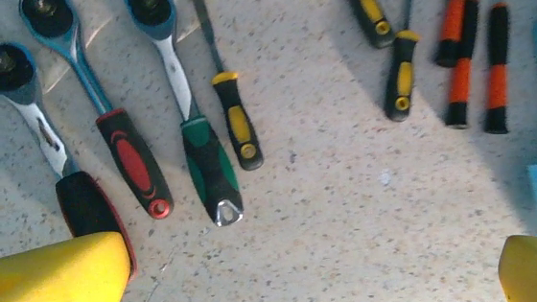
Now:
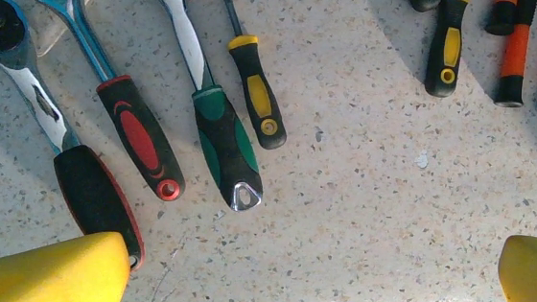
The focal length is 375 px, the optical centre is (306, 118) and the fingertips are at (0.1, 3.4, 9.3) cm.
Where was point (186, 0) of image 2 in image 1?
[175, 42]
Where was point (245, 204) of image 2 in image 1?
[228, 220]
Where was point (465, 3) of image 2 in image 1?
[415, 41]
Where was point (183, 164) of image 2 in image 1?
[172, 186]
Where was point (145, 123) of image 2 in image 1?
[139, 149]
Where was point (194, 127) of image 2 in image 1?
[182, 152]
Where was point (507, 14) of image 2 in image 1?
[452, 50]
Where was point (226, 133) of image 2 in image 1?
[211, 157]
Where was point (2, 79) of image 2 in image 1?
[10, 114]
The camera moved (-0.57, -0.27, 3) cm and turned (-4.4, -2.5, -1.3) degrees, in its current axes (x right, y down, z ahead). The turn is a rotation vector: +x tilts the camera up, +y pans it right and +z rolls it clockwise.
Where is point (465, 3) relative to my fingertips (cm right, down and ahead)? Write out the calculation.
Match in image 1: (415, 41)
Lens distortion: small
Corrected for the turn = (415, 41) rotated by (4.4, 2.5, 1.3) degrees = (437, 12)
Shift in x = 437 - 465 = -28 px
Pixels from centre = 437 - 306 = 131 px
Depth = (focal length * move right - pixels from centre * move ahead) / shift = (375 * (-0.57) - 131 * 3) / (-28) = (-213.75 - 393) / (-28) = -606.75 / (-28) = 21.7 cm
Right of the camera = (x - centre x) * depth / focal length = (465 - 306) * 21.7 / 375 = 9.2 cm
Down from the camera = (y - centre y) * depth / focal length = (3 - 118) * 21.7 / 375 = -6.7 cm
From the fingertips = (right, down, depth) - fingertips = (9.2, -6.7, 21.7) - (0.1, 3.4, 9.3) = (9.1, -10.1, 12.4) cm
Between the fingers? no
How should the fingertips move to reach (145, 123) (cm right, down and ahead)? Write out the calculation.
Match in image 1: (139, 149)
Lens distortion: small
Corrected for the turn = (139, 149) rotated by (4.4, 2.5, 1.3) degrees = (158, 116)
Shift in x = 158 - 145 = 13 px
Pixels from centre = 158 - 306 = -148 px
Depth = (focal length * move right - pixels from centre * move ahead) / shift = (375 * (-0.57) - (-148) * 3) / 13 = (-213.75 - (-444)) / 13 = 230.25 / 13 = 17.7 cm
Right of the camera = (x - centre x) * depth / focal length = (145 - 306) * 17.7 / 375 = -7.6 cm
Down from the camera = (y - centre y) * depth / focal length = (123 - 118) * 17.7 / 375 = 0.2 cm
From the fingertips = (right, down, depth) - fingertips = (-7.6, 0.2, 17.7) - (0.1, 3.4, 9.3) = (-7.7, -3.2, 8.4) cm
Between the fingers? no
